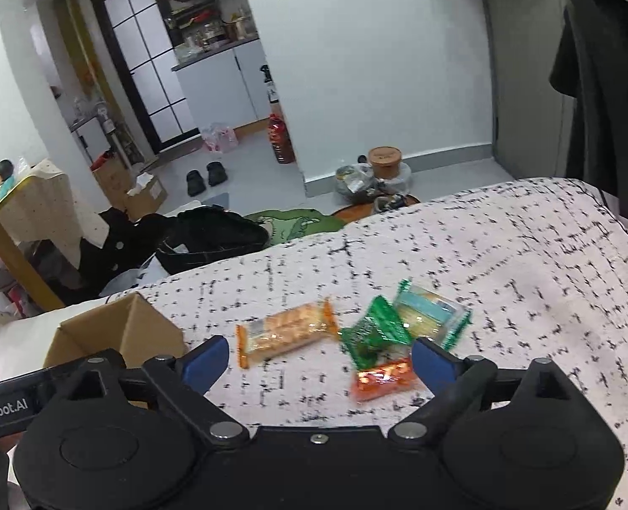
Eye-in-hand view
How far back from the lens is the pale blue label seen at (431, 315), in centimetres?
25.2
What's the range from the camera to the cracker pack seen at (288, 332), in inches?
11.3
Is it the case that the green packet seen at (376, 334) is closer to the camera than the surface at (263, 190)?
yes
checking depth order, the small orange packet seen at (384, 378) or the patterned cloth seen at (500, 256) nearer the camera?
small orange packet
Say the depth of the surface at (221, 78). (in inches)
79.2
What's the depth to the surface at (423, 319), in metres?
0.252
